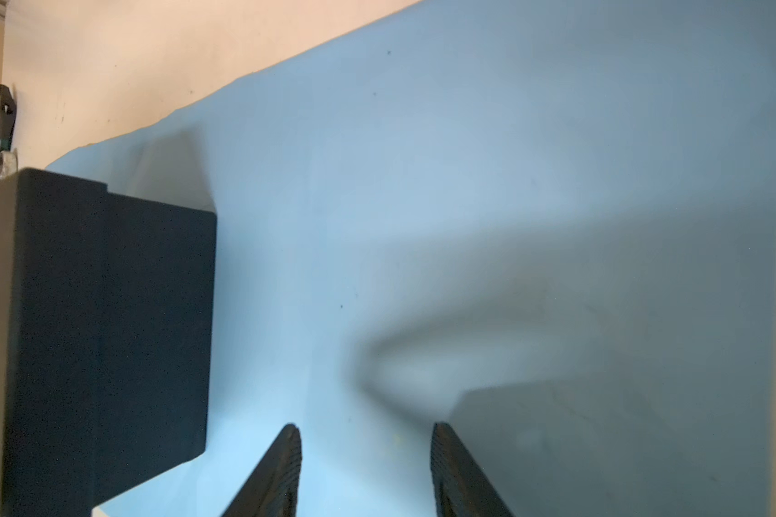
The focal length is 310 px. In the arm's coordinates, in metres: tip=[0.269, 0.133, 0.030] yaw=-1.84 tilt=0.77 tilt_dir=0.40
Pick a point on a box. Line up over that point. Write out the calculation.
Box: at (108, 342)
Where the gripper would land: (363, 440)
Gap right in the picture ≈ -0.110 m
Gap up in the picture ≈ 0.024 m
Picture right, in the arm's axes = (cos(yaw), sin(yaw)) = (cos(-1.84), sin(-1.84)) = (-0.266, -0.964)
Picture up, in the arm's axes = (-sin(yaw), cos(yaw)) = (0.964, -0.266)
Move = gap right × picture right + gap up × picture up = -0.110 × (-0.266, -0.964) + 0.024 × (0.964, -0.266) = (0.052, 0.100) m
Target = tip + move = (0.269, 0.133) + (0.052, 0.100) = (0.321, 0.233) m
Length of the move = √(0.052² + 0.100²) = 0.113 m
Already lined up (within 0.02 m)? 0.113 ≥ 0.02, so no
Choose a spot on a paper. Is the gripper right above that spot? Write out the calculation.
Paper: at (439, 189)
Where the gripper would land: (363, 440)
Gap right in the picture ≈ 0.022 m
Gap up in the picture ≈ 0.075 m
Picture right, in the arm's axes = (cos(yaw), sin(yaw)) = (cos(-1.84), sin(-1.84)) = (-0.266, -0.964)
Picture up, in the arm's axes = (-sin(yaw), cos(yaw)) = (0.964, -0.266)
Move = gap right × picture right + gap up × picture up = 0.022 × (-0.266, -0.964) + 0.075 × (0.964, -0.266) = (0.066, -0.041) m
Target = tip + move = (0.269, 0.133) + (0.066, -0.041) = (0.335, 0.092) m
Length of the move = √(0.066² + (-0.041)²) = 0.078 m
Lined up (within 0.02 m)? 0.078 ≥ 0.02, so no
